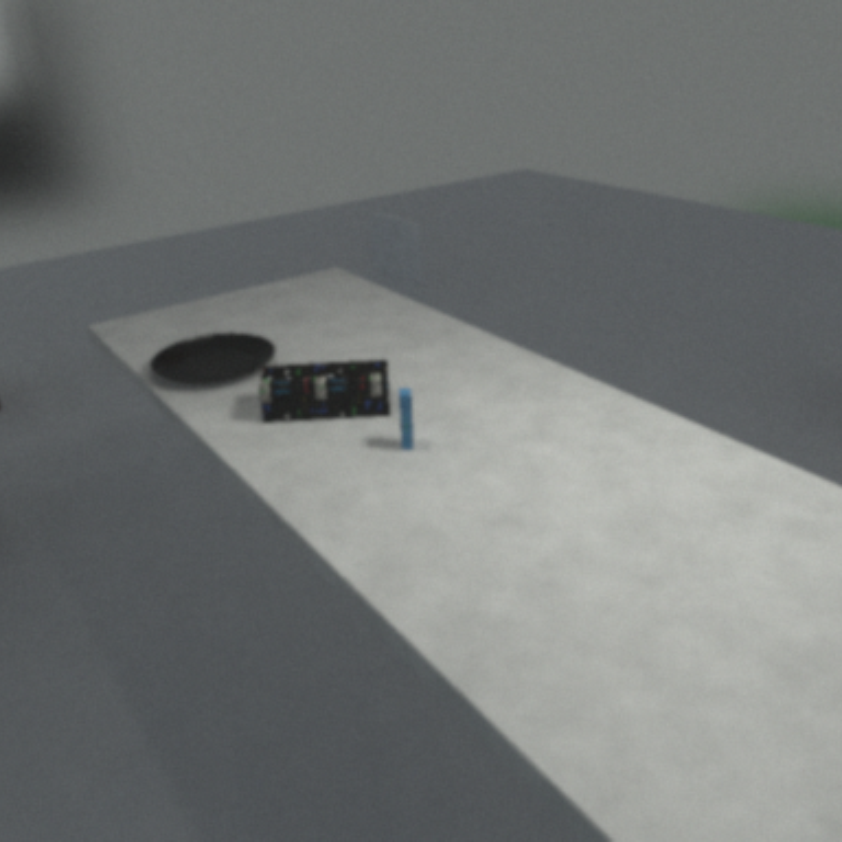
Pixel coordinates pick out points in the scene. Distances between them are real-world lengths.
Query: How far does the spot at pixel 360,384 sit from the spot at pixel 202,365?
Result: about 35.1 centimetres
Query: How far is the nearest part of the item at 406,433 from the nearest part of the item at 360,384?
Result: about 8.1 centimetres
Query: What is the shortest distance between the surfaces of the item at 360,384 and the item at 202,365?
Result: about 7.4 centimetres
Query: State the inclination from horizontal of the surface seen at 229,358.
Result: about 1 degree
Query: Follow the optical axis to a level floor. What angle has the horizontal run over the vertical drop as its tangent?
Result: about 62 degrees
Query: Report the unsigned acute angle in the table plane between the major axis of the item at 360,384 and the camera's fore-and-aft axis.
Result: about 88 degrees
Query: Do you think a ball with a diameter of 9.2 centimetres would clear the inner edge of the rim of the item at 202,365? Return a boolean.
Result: true
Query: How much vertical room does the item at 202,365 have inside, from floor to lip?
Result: about 1.7 centimetres
